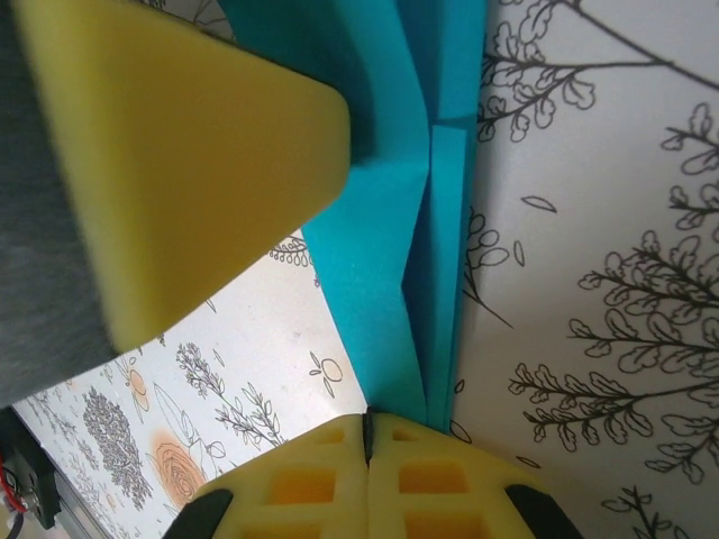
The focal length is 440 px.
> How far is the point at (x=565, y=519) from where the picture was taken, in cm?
5.5 centimeters
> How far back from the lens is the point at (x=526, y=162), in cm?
6.2 centimeters
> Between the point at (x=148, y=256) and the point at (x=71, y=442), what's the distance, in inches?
10.6 inches
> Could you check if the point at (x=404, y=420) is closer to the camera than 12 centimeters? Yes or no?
yes
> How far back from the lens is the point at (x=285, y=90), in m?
0.052 meters
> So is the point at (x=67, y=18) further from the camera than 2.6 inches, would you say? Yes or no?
no
